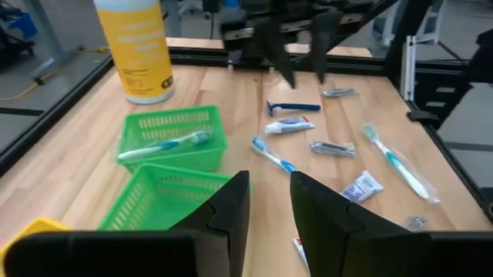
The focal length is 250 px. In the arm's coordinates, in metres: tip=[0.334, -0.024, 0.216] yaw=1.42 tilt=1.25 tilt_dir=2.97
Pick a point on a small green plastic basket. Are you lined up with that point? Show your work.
Small green plastic basket: pixel (155, 127)
Where the gripper would land if it went straight down: below the picture
Gap right in the picture: about -0.155 m
Gap up in the picture: about 0.257 m
Picture right, in the arm's axes = (cos(yaw), sin(yaw)) = (cos(1.42), sin(1.42)) = (0.150, 0.989)
Picture up, in the arm's axes = (-sin(yaw), cos(yaw)) = (-0.989, 0.150)
Move = gap right * picture right + gap up * picture up = -0.155 * (0.150, 0.989) + 0.257 * (-0.989, 0.150) = (-0.277, -0.115) m
Target = tip + move = (0.334, -0.024) + (-0.277, -0.115) = (0.057, -0.139) m
Length of the move = sqrt((-0.277)^2 + (-0.115)^2) = 0.300 m
Lined up (within 0.02 m)? 0.300 >= 0.02, so no
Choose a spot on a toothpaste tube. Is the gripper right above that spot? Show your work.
Toothpaste tube: pixel (293, 124)
Where the gripper would land if it went straight down: below the picture
Gap right in the picture: about 0.083 m
Gap up in the picture: about 0.318 m
Picture right, in the arm's axes = (cos(yaw), sin(yaw)) = (cos(1.42), sin(1.42)) = (0.150, 0.989)
Picture up, in the arm's axes = (-sin(yaw), cos(yaw)) = (-0.989, 0.150)
Move = gap right * picture right + gap up * picture up = 0.083 * (0.150, 0.989) + 0.318 * (-0.989, 0.150) = (-0.302, 0.130) m
Target = tip + move = (0.334, -0.024) + (-0.302, 0.130) = (0.032, 0.106) m
Length of the move = sqrt((-0.302)^2 + 0.130^2) = 0.329 m
Lined up (within 0.02 m)? 0.329 >= 0.02, so no
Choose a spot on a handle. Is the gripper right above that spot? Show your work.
Handle: pixel (306, 107)
Where the gripper would land if it went straight down: below the picture
Gap right in the picture: about 0.119 m
Gap up in the picture: about 0.378 m
Picture right, in the arm's axes = (cos(yaw), sin(yaw)) = (cos(1.42), sin(1.42)) = (0.150, 0.989)
Picture up, in the arm's axes = (-sin(yaw), cos(yaw)) = (-0.989, 0.150)
Move = gap right * picture right + gap up * picture up = 0.119 * (0.150, 0.989) + 0.378 * (-0.989, 0.150) = (-0.356, 0.174) m
Target = tip + move = (0.334, -0.024) + (-0.356, 0.174) = (-0.022, 0.150) m
Length of the move = sqrt((-0.356)^2 + 0.174^2) = 0.396 m
Lined up (within 0.02 m)? 0.396 >= 0.02, so no
